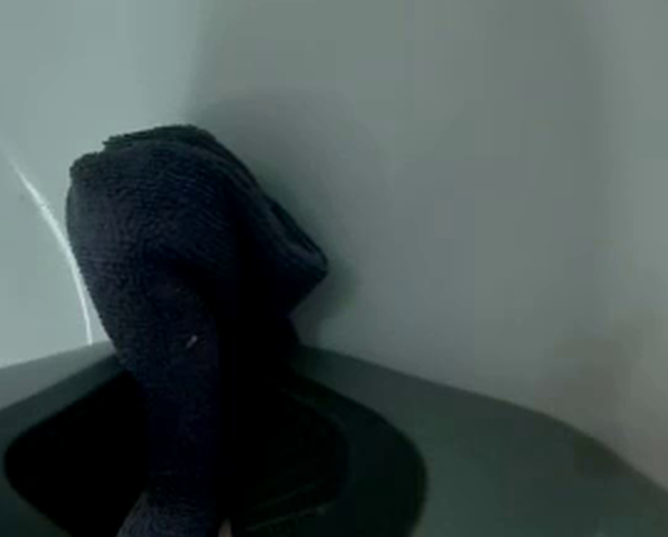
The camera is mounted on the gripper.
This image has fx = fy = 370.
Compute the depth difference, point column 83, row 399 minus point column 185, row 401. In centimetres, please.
Approx. -2.0 centimetres.
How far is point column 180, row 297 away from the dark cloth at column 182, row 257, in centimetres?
Approx. 0.9 centimetres.
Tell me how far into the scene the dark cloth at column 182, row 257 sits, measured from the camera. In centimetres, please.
Approx. 8.0 centimetres.
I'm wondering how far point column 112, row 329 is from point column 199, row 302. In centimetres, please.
Approx. 2.2 centimetres.
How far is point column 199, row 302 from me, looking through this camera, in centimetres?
Approx. 8.4 centimetres.
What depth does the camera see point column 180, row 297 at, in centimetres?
Approx. 8.1 centimetres.
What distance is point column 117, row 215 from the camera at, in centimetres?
Approx. 7.4 centimetres.
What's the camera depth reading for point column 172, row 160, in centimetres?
Approx. 8.0 centimetres.
